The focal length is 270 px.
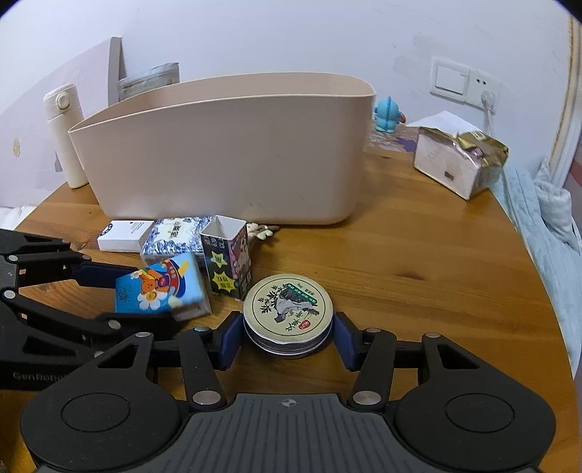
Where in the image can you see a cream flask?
[66,136]

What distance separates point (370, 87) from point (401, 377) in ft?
0.772

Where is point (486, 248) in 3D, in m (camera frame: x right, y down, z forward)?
(0.197, -0.008, 0.220)

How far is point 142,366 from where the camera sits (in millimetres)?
66

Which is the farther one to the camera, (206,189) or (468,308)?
(206,189)

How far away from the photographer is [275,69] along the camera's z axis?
0.500 metres

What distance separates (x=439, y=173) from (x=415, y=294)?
20.8 centimetres

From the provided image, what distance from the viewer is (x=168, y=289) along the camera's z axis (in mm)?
163

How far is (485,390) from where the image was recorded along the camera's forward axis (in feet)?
0.166

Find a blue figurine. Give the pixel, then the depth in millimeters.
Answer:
(387,115), 433 millimeters

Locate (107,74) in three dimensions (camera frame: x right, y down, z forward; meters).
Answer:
(-0.488, -0.485, 0.479)

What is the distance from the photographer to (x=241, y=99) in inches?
5.94

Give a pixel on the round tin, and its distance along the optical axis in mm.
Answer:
(287, 311), 135 mm

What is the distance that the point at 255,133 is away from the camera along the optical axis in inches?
6.70

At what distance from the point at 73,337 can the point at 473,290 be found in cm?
26.8

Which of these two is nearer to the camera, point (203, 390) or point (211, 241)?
point (203, 390)

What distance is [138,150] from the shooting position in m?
0.181

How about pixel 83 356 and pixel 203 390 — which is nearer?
pixel 203 390

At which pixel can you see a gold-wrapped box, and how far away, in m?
(460, 162), 0.271 m

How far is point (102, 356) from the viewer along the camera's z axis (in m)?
0.068

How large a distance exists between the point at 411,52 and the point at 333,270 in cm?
52.8
